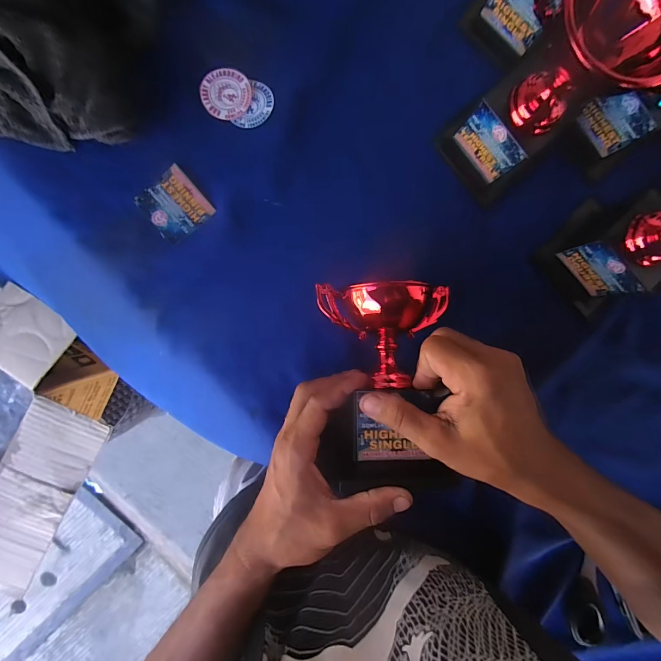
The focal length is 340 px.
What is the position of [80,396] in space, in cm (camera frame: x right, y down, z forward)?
(-41.0, 10.8, 56.0)

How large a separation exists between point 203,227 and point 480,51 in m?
0.306

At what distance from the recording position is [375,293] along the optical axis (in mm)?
273

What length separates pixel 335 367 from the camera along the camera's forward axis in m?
0.326

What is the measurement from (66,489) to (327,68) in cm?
59.8

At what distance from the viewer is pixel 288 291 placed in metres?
0.320

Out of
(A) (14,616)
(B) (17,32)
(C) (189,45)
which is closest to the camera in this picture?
(B) (17,32)

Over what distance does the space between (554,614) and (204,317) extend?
44.0 centimetres

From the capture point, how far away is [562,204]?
1.091 feet

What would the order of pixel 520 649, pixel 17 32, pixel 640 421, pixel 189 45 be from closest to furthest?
pixel 520 649
pixel 17 32
pixel 189 45
pixel 640 421

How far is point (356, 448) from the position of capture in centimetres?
25.6

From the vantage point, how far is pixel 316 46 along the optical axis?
0.314m

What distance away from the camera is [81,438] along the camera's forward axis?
0.462m

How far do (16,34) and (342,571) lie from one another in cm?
46.6

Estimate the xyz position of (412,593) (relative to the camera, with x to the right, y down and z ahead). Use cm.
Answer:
(5.8, 18.6, 24.1)

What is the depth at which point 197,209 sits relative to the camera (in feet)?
1.018

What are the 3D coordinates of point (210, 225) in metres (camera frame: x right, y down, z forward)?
(-0.109, -0.096, 0.312)

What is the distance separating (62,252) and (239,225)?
0.166 meters

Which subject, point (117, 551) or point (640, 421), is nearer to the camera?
point (640, 421)

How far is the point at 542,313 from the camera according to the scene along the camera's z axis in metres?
0.346

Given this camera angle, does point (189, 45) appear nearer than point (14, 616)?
Yes

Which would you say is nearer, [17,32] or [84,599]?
[17,32]

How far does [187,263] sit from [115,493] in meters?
1.273
